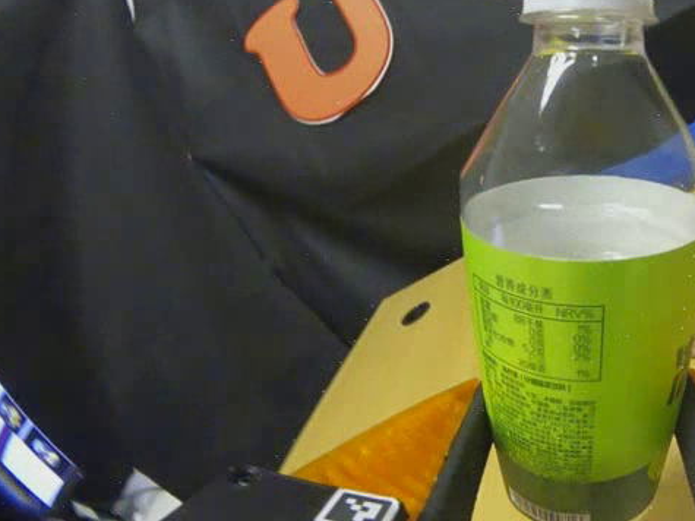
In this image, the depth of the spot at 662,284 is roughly 8 cm.
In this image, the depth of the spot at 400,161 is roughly 72 cm.
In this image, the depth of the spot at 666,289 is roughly 8 cm.
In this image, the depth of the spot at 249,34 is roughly 78 cm.
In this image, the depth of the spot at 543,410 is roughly 10 cm.
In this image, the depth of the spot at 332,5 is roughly 67 cm.
